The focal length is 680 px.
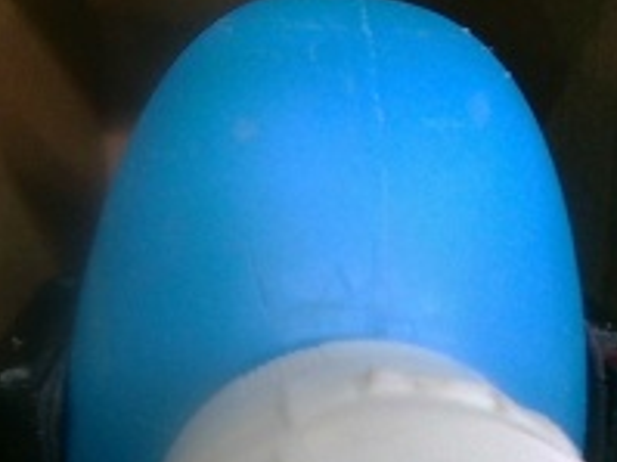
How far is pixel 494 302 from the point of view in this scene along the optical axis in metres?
0.079

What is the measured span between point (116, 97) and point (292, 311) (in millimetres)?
169

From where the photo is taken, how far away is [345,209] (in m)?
0.075

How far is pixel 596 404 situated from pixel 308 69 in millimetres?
55

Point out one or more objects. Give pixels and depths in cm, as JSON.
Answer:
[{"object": "blue bottle", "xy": [330, 234], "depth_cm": 7.4}]

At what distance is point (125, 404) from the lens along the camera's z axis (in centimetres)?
7.3

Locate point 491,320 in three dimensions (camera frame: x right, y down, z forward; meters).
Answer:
(0.020, 0.010, 0.078)

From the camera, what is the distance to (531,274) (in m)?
0.082

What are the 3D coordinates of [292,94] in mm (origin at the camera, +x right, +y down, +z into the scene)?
(-2, -15, 78)

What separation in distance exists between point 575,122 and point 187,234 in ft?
0.194

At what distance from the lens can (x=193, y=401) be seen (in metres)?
0.071

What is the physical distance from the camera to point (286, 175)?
0.075 m

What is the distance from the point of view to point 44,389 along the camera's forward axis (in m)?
0.073

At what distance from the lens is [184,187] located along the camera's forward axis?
0.250 feet
